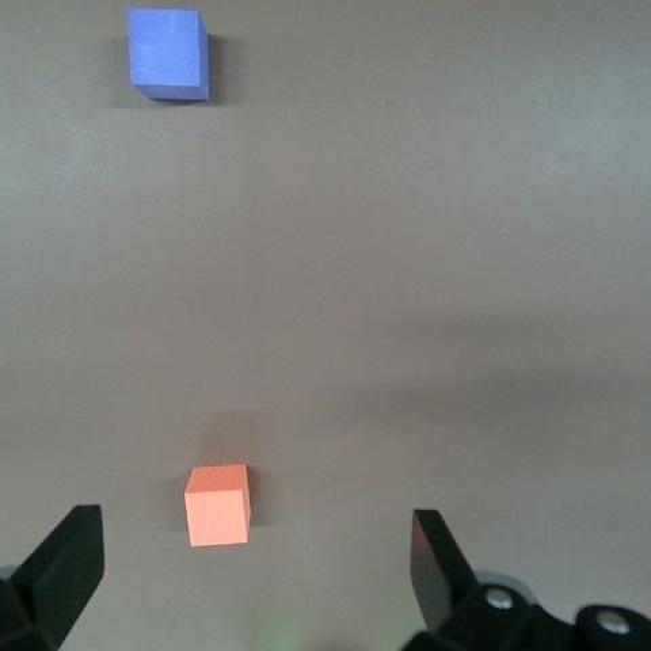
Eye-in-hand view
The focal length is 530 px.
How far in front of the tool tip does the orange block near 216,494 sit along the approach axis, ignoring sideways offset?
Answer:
36.3 cm.
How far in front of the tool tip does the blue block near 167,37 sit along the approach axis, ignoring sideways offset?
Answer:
30.8 cm.
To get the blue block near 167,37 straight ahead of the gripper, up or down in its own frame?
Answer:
Up.
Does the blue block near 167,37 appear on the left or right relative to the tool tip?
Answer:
Left.
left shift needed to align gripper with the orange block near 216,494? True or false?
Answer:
True.
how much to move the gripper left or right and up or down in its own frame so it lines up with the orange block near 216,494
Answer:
Left 6.9 cm and down 15.6 cm.
